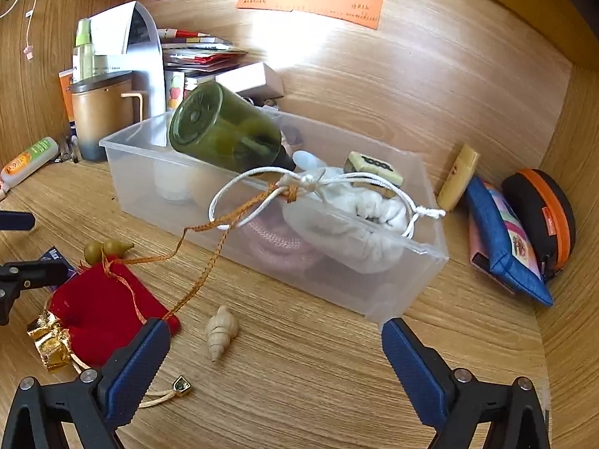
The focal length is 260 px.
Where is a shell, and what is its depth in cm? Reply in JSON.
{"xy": [219, 331], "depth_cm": 13.6}
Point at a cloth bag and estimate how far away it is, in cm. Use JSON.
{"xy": [363, 219], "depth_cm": 12.3}
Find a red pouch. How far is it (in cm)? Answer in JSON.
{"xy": [101, 302], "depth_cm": 13.2}
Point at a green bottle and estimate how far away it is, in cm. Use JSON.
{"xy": [226, 134], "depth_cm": 11.1}
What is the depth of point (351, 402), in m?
0.127
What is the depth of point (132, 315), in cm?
13.4
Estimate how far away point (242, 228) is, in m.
0.162
